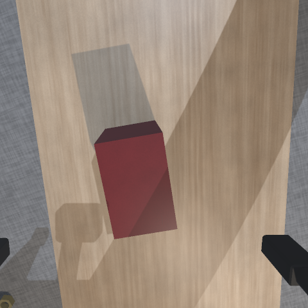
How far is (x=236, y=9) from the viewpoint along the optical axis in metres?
0.223

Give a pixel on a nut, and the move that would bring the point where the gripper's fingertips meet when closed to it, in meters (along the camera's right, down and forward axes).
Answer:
(7,300), offset (-0.137, 0.109, 0.158)

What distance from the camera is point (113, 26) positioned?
0.219 metres

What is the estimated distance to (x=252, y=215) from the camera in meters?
0.266

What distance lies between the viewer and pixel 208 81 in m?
0.234

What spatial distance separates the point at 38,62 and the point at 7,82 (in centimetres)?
3.0

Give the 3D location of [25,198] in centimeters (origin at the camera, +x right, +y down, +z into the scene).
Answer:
(-11.9, 4.1, 24.8)

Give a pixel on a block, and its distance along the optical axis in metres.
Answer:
(136, 179), 0.179 metres

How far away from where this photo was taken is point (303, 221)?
0.891ft

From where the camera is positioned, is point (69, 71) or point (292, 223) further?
point (292, 223)

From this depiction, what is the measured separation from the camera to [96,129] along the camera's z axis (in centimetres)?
23.7

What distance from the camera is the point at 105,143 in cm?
17.2

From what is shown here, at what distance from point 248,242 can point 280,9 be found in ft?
0.673

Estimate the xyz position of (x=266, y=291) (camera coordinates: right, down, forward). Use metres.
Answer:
(0.114, 0.139, 0.287)

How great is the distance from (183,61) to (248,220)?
0.158 metres

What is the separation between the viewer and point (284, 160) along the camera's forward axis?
0.255 m

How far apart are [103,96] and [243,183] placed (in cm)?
14.8
